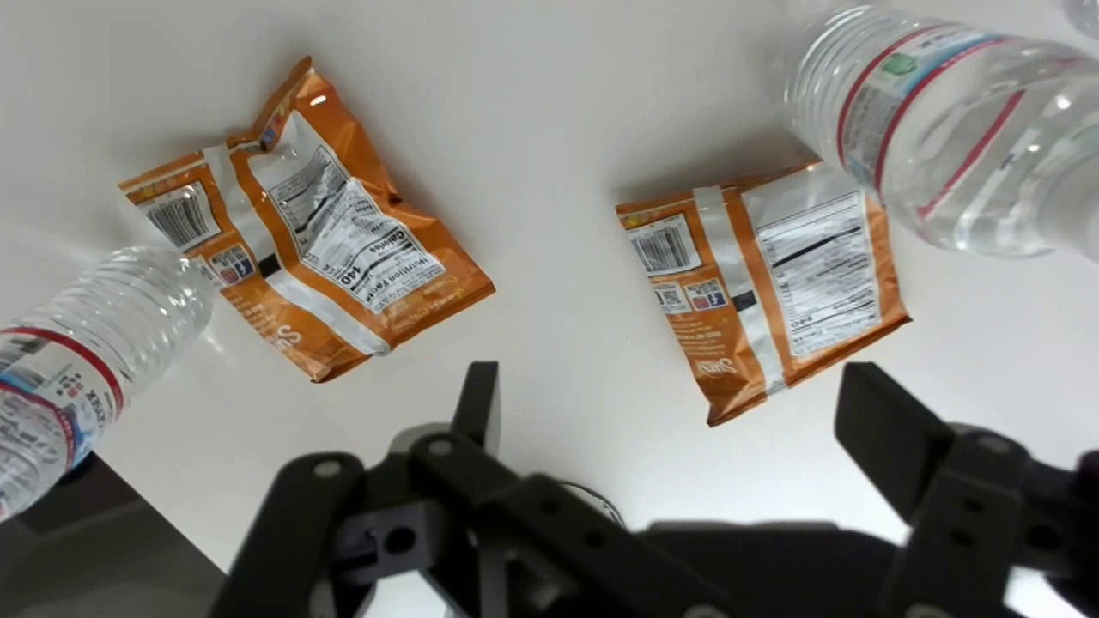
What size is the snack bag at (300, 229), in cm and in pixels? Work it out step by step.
True size ≈ 14.5 cm
Edge pixels: (227, 139), (395, 345)
Size in pixels = √((395 − 227)² + (345 − 139)²) = 266 px
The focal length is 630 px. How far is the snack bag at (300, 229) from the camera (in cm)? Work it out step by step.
Distance = focal length × true size / size in pixels = 630 × 14.5 / 266 = 34.3 cm
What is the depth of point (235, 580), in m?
0.083
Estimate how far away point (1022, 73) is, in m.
0.178
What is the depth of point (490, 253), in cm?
37.6
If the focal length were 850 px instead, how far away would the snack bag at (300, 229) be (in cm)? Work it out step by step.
Distance = focal length × true size / size in pixels = 850 × 14.5 / 266 = 46.3 cm
